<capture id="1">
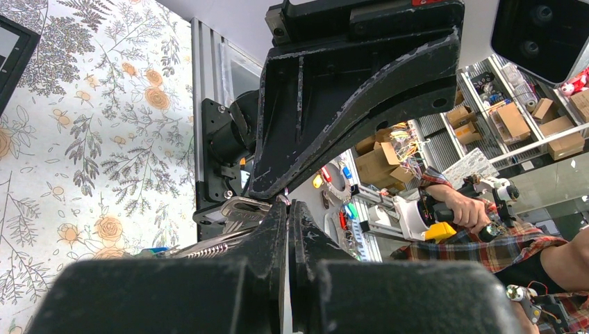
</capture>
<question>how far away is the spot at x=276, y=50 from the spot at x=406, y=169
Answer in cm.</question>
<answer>approximately 309.7 centimetres</answer>
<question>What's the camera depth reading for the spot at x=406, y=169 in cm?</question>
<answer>approximately 305.0 centimetres</answer>
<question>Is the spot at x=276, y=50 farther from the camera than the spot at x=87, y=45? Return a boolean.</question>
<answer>false</answer>
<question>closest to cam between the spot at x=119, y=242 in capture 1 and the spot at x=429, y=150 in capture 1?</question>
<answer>the spot at x=119, y=242 in capture 1</answer>
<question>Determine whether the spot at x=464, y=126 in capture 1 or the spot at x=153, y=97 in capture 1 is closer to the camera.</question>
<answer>the spot at x=153, y=97 in capture 1</answer>
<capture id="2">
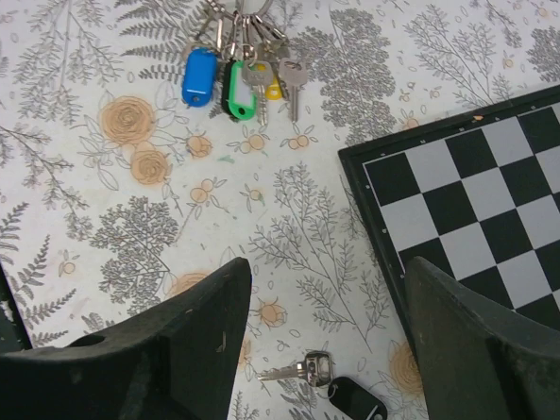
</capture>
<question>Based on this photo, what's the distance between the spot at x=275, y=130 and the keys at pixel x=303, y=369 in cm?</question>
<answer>approximately 18.4 centimetres</answer>
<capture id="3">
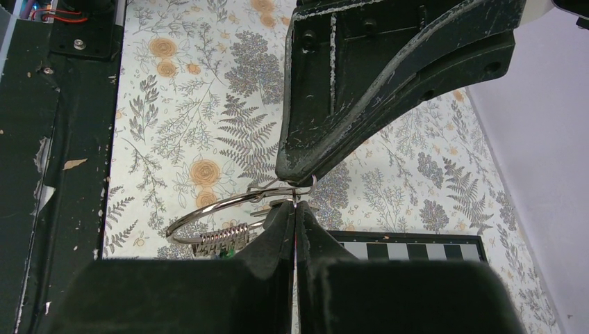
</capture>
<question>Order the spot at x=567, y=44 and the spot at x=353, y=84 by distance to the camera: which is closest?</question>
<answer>the spot at x=353, y=84</answer>
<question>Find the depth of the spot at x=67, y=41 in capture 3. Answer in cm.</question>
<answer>approximately 40.5 centimetres</answer>
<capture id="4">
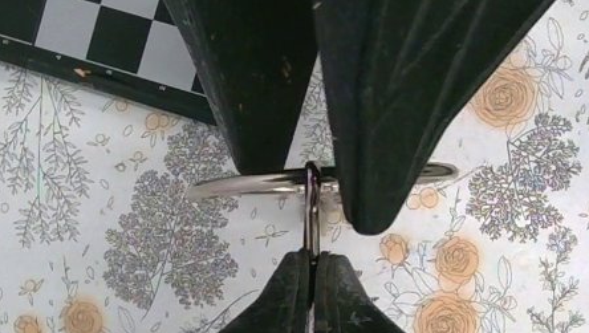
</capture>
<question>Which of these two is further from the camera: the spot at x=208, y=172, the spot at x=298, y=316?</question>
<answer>the spot at x=208, y=172</answer>
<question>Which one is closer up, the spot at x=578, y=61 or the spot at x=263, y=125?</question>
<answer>the spot at x=263, y=125</answer>
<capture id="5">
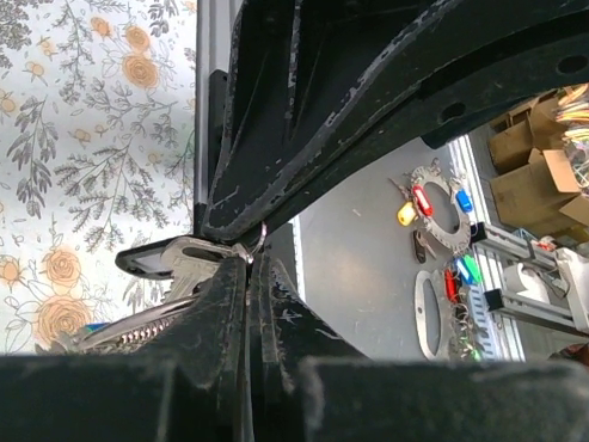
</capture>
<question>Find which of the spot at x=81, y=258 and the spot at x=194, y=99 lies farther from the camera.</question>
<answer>the spot at x=194, y=99</answer>
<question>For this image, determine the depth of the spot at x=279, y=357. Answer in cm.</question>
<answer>approximately 7.8 centimetres</answer>
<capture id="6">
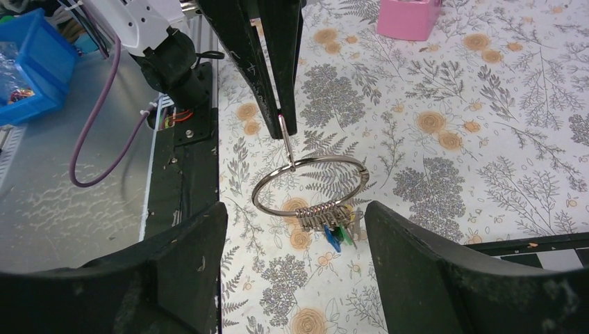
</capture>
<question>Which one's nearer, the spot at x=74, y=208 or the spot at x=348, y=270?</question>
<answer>the spot at x=348, y=270</answer>
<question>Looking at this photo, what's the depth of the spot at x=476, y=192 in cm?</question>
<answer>approximately 37.9 centimetres</answer>
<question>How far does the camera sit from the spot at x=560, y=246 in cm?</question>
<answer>approximately 31.2 centimetres</answer>
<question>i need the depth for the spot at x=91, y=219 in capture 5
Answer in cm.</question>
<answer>approximately 40.8 centimetres</answer>
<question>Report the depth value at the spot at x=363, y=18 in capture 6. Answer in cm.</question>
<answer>approximately 58.6 centimetres</answer>
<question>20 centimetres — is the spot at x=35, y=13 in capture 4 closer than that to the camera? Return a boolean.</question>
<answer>false</answer>
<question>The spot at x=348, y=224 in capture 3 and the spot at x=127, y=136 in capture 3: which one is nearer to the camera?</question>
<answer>the spot at x=127, y=136 in capture 3</answer>
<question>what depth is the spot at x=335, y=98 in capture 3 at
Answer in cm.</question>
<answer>approximately 13.7 centimetres</answer>
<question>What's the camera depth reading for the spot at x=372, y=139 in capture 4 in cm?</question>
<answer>approximately 10.9 centimetres</answer>
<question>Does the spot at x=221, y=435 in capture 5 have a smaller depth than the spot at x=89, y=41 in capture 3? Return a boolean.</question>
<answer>true</answer>
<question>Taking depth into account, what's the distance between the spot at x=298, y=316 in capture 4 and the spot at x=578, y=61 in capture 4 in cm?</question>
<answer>approximately 31.3 centimetres</answer>
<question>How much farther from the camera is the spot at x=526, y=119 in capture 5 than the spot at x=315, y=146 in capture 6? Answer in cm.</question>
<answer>270.3 centimetres</answer>
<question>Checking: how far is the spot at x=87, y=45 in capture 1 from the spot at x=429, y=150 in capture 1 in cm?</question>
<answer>approximately 387.0 centimetres</answer>
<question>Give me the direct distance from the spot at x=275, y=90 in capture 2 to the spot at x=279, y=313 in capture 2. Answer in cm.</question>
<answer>approximately 17.8 centimetres</answer>
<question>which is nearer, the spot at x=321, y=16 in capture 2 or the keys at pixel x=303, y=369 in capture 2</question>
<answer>the keys at pixel x=303, y=369 in capture 2</answer>
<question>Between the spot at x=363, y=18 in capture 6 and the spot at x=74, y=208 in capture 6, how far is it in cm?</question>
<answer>approximately 63.7 centimetres</answer>
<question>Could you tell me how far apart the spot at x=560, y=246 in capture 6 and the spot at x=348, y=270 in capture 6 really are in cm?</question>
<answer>approximately 22.6 centimetres</answer>
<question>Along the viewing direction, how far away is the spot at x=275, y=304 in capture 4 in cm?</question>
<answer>approximately 10.4 centimetres</answer>
